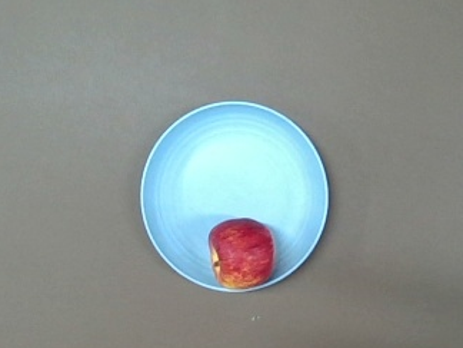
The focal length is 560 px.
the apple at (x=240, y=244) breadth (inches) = 2.4
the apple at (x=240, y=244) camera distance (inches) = 21.4
